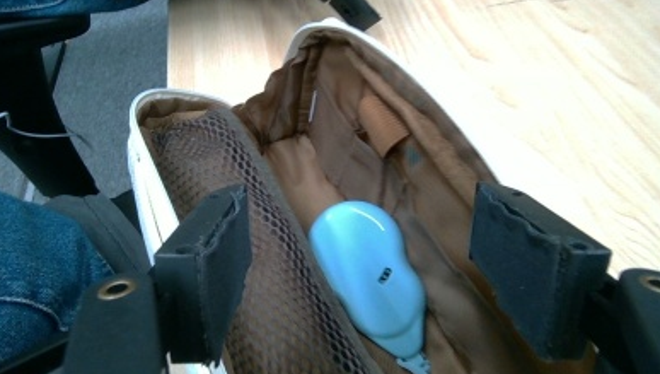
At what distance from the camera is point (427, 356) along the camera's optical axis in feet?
0.606

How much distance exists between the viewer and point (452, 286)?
0.166 m

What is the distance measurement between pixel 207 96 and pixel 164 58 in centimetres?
108.6

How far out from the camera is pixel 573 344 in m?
0.072

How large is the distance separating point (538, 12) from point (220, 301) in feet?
1.229

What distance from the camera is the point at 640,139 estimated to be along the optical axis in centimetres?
25.7

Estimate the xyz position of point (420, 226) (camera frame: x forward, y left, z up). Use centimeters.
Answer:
(17.1, -4.2, -1.8)

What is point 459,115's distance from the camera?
0.886ft

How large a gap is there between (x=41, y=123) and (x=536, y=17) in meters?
0.476

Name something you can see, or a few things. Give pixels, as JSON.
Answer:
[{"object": "brown mesh pocket", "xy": [224, 188]}]

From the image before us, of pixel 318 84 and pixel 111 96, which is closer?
pixel 318 84

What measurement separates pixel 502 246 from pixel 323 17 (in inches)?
11.67

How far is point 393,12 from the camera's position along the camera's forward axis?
332mm

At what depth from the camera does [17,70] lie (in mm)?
315

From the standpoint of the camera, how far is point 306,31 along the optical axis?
0.600ft

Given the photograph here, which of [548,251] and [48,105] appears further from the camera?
[48,105]

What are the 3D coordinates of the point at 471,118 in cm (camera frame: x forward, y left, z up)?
(26.8, -10.3, 5.0)
